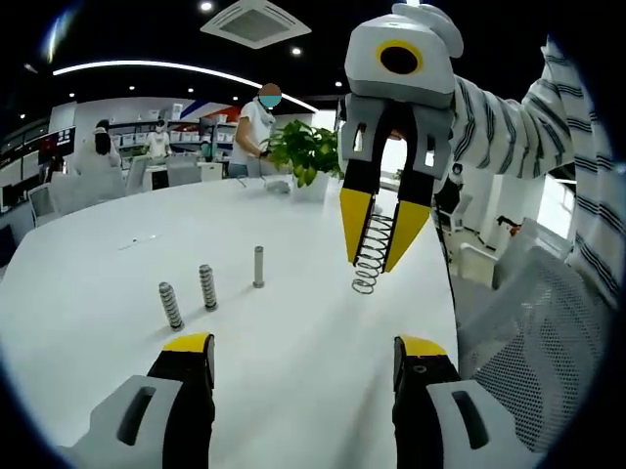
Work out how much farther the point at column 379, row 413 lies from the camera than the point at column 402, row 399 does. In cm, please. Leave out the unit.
6.3

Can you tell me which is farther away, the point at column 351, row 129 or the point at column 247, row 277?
point at column 247, row 277

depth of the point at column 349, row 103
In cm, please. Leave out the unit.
12.8

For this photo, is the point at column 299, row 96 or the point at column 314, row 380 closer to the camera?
point at column 314, row 380

